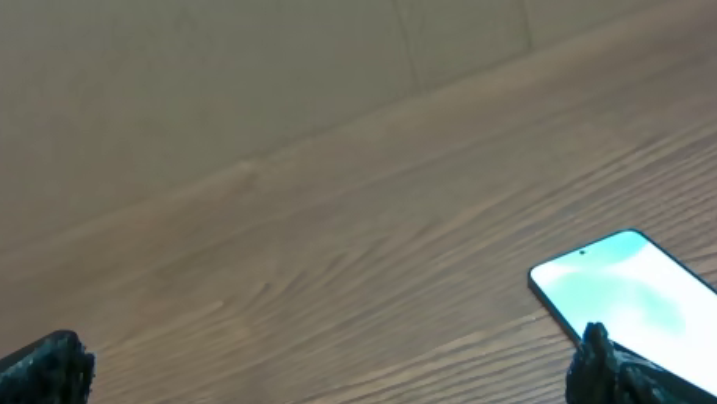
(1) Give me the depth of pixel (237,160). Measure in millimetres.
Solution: 627 mm
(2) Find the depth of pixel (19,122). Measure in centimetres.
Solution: 55.9 cm
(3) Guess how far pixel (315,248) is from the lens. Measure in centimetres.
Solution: 42.8 cm
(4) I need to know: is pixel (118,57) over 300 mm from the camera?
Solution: yes
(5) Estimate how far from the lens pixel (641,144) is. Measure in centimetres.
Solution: 40.9 cm
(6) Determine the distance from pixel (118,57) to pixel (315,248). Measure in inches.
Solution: 12.9 in
